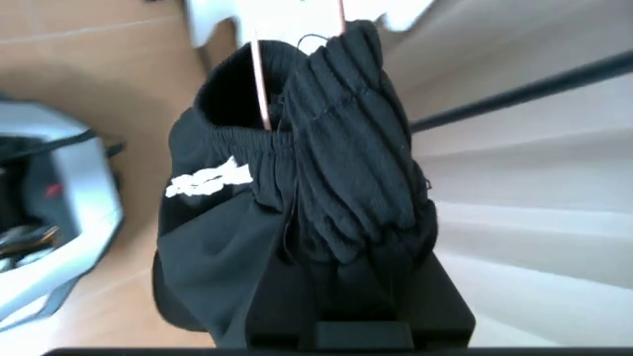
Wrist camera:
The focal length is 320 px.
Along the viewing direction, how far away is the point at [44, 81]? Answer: 100.3 centimetres
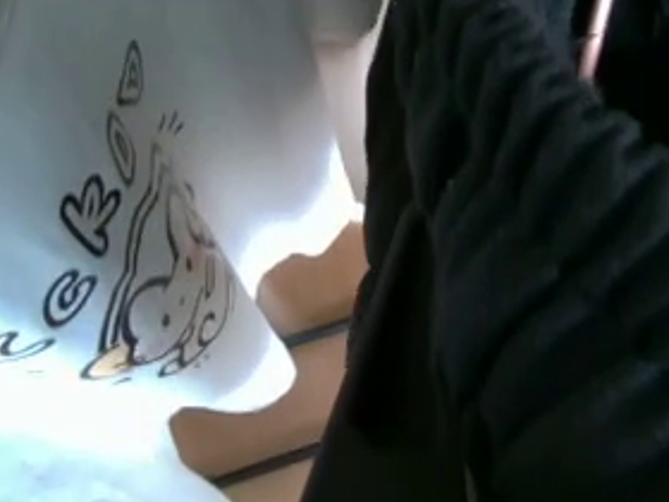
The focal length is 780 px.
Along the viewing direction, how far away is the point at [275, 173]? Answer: 66.7 centimetres
